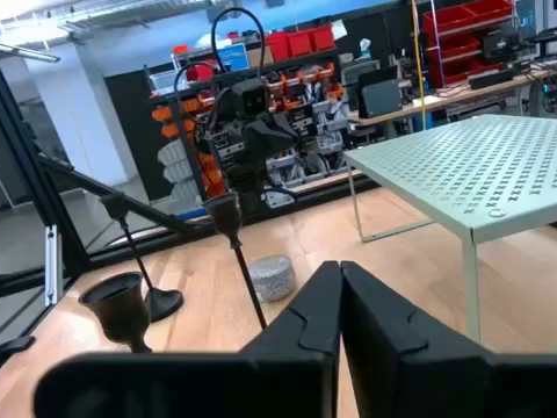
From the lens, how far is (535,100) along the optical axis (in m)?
2.616

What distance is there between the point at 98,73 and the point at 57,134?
764 mm

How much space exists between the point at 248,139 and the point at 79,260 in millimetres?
412

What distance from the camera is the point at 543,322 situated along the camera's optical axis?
0.308m

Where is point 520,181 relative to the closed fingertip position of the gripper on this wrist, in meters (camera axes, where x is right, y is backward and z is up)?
(0.152, -0.147, 0.039)

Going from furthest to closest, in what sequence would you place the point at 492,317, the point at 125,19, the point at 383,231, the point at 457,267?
the point at 125,19, the point at 383,231, the point at 457,267, the point at 492,317

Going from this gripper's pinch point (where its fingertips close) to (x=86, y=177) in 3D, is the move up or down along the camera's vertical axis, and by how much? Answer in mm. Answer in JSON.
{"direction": "up", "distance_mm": 77}

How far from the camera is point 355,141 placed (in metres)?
2.497

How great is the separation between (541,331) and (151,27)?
446.9 cm

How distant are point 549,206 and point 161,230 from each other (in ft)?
2.305

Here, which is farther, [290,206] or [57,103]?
[57,103]

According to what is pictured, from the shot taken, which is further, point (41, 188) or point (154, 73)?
point (154, 73)

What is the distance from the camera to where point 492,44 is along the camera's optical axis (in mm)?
3428

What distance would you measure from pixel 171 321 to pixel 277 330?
45.5 centimetres

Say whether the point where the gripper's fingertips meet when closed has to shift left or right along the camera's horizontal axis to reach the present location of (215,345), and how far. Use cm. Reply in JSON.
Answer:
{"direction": "left", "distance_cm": 8.4}

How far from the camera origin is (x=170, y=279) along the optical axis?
1.997 ft

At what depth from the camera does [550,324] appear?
0.304 m

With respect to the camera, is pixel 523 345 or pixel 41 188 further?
pixel 41 188

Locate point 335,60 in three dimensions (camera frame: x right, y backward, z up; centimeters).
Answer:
(36.5, -238.5, 93.3)

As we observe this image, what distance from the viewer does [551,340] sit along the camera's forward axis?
0.943 feet

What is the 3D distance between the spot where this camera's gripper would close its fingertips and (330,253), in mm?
438

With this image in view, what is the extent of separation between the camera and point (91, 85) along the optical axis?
159.31 inches

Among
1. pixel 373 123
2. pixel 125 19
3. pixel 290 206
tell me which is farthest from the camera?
pixel 125 19

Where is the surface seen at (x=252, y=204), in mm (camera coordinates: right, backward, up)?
(-49, -745, 8)

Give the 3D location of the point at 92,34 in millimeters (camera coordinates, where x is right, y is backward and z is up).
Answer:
(-1877, -3951, 1766)

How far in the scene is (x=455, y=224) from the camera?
9.08 inches

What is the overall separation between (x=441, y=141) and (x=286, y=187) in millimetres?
496
